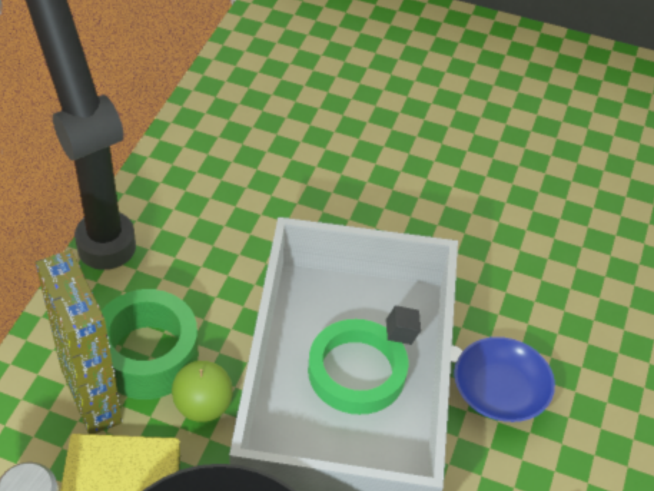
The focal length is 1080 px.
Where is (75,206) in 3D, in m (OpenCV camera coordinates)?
(-0.532, -0.081, 2.261)

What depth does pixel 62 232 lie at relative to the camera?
2215 millimetres

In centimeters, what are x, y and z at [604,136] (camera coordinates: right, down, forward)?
(35.9, -14.1, 142.7)

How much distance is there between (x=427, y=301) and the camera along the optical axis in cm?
123.7

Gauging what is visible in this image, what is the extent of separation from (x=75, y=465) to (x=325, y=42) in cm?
72.9

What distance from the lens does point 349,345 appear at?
3.913 feet

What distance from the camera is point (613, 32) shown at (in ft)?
5.062

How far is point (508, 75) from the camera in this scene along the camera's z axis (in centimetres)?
149.4

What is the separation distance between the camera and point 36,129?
2399 mm

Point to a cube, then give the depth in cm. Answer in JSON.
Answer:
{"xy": [402, 325], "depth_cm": 114.9}

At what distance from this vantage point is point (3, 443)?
109.4 cm

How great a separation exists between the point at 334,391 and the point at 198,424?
0.145 metres

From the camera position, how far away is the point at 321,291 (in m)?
1.238
